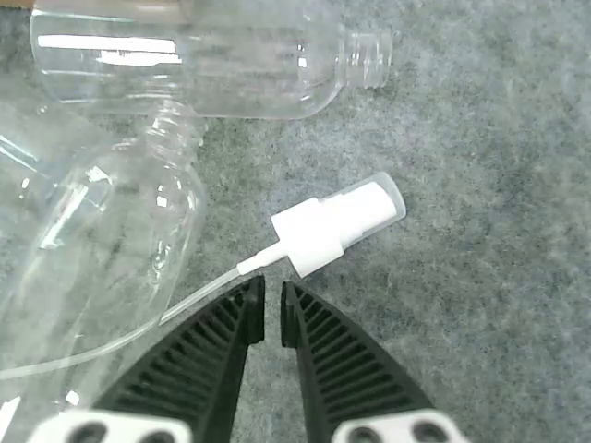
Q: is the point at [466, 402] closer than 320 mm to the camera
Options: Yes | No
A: Yes
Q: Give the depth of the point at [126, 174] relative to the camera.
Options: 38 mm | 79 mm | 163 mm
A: 163 mm
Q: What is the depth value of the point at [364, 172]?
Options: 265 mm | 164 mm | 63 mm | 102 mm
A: 164 mm
